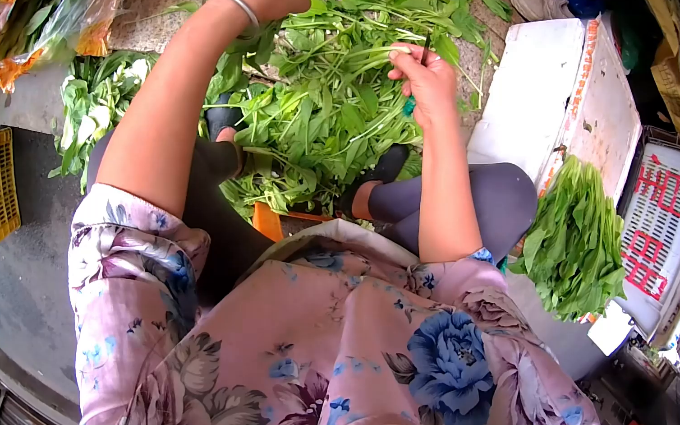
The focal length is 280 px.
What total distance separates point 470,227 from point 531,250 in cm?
13.7

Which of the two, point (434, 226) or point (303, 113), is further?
point (303, 113)

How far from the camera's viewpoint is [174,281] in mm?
191

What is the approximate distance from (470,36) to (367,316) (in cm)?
65.5

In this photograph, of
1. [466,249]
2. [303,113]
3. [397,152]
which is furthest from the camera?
[397,152]

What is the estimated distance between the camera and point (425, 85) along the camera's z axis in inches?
11.28

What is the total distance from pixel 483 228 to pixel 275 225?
43.8 cm

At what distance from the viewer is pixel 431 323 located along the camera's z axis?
203 mm

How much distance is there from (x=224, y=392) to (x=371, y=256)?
314mm

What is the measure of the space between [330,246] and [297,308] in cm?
19.6

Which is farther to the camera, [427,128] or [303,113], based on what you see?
[303,113]

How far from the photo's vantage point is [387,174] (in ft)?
2.16

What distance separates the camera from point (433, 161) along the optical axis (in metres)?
0.32

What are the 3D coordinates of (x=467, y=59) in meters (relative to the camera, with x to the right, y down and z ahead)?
(0.300, -0.368, 0.539)

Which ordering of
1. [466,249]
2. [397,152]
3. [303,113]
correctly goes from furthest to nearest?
[397,152]
[303,113]
[466,249]

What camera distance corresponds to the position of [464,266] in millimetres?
290

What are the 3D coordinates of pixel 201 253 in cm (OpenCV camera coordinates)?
(-13.6, 3.9, 24.7)

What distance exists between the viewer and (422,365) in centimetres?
17.4

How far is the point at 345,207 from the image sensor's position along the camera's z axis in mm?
705

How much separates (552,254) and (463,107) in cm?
37.9

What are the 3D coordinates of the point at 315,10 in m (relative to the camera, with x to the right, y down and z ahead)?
(-0.047, -0.374, 0.412)

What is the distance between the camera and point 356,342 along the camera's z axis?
16.4cm
